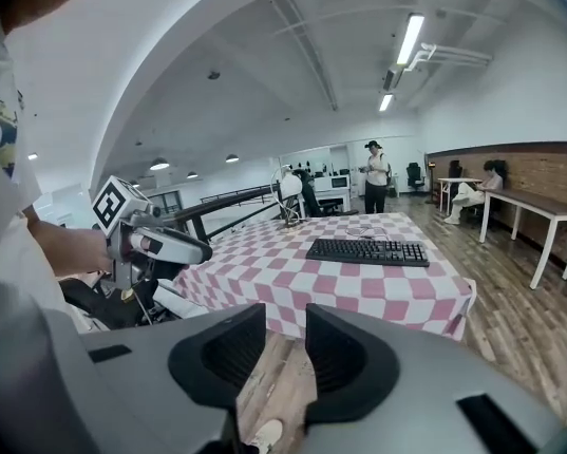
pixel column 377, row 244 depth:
55.8 centimeters
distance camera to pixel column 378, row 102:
431.6 centimeters
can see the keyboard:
yes
